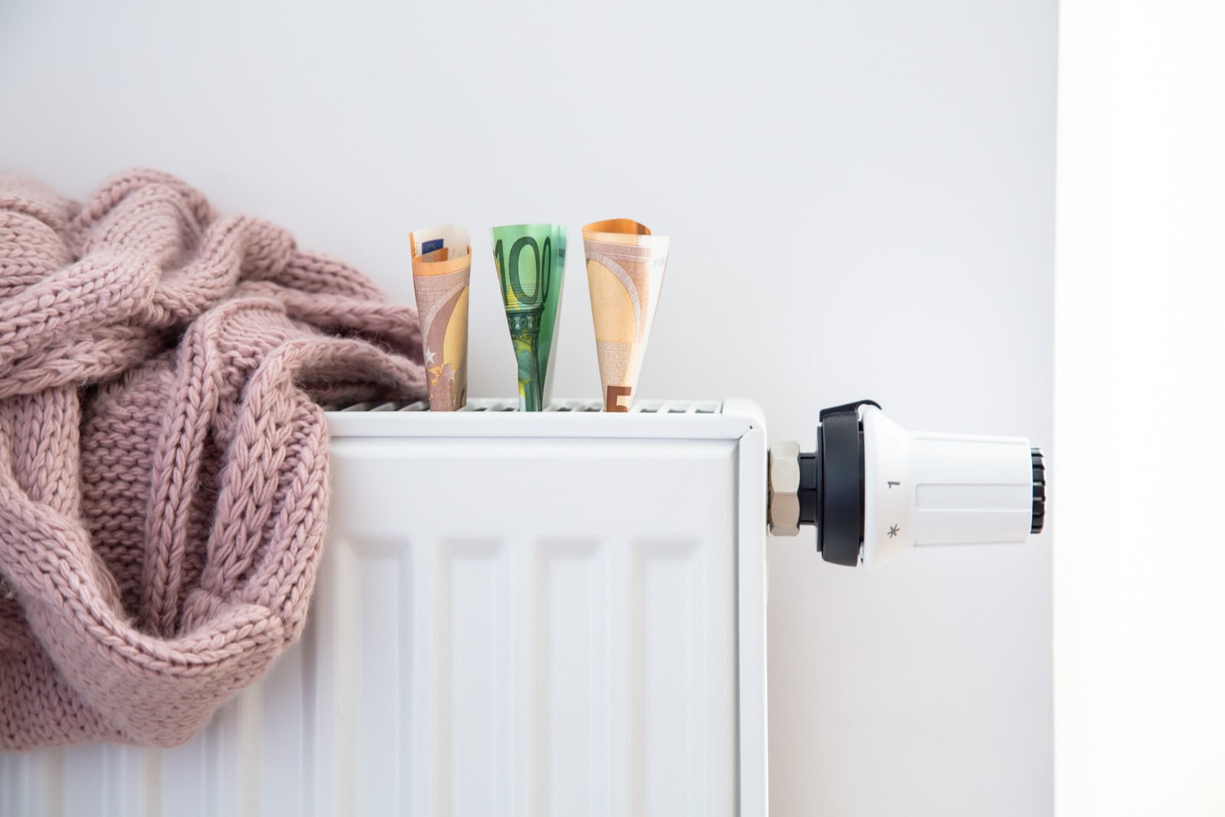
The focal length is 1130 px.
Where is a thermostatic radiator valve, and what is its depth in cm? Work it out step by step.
Position in the image: (902, 486)
Endpoints: (769, 484), (1044, 491)
Size in pixels = √((1044 − 769)² + (491 − 484)²) = 275 px
Physical size ≈ 9.2 cm
Depth = focal length × physical size ÷ size in pixels = 1130 × 9.2 ÷ 275 = 37.8 cm
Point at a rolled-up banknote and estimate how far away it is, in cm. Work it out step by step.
Position in the image: (622, 299)
Endpoints: (620, 410), (625, 218)
Size in pixels = √((625 − 620)² + (410 − 218)²) = 192 px
Physical size ≈ 6.8 cm
Depth = focal length × physical size ÷ size in pixels = 1130 × 6.8 ÷ 192 = 40.0 cm
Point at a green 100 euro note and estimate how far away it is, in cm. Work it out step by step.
Position in the image: (532, 300)
Endpoints: (530, 224), (534, 410)
Size in pixels = √((534 − 530)² + (410 − 224)²) = 186 px
Physical size ≈ 6.8 cm
Depth = focal length × physical size ÷ size in pixels = 1130 × 6.8 ÷ 186 = 41.3 cm
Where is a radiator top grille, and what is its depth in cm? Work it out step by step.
Position in the image: (551, 408)
Endpoints: (328, 408), (720, 408)
Size in pixels = 720 − 328 = 392 px
Physical size ≈ 14.9 cm
Depth = focal length × physical size ÷ size in pixels = 1130 × 14.9 ÷ 392 = 43.0 cm
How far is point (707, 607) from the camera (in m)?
0.38
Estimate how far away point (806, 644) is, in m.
0.51
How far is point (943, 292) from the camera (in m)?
0.50
